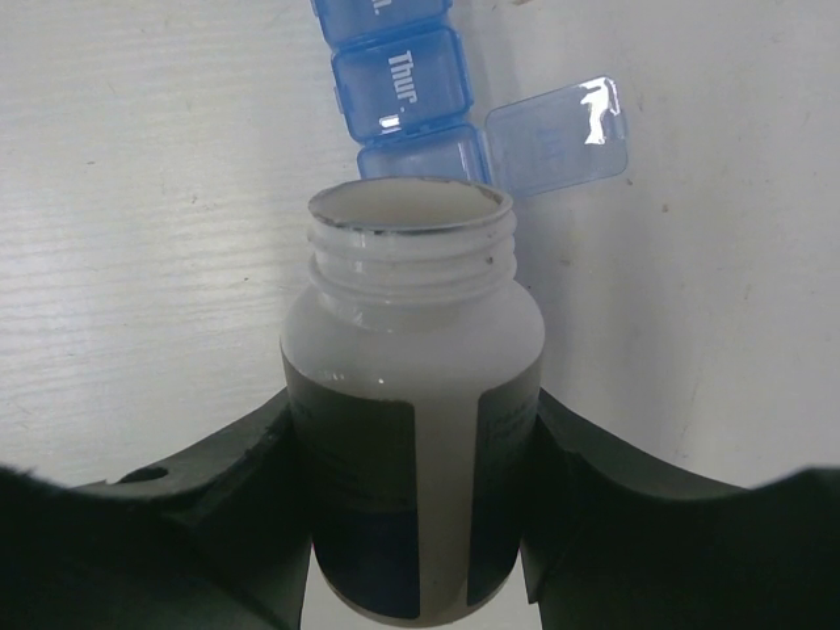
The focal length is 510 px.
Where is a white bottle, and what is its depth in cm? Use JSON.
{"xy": [412, 340], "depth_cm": 8.2}
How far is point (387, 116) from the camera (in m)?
0.155
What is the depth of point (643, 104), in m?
0.175
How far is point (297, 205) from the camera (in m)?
0.181
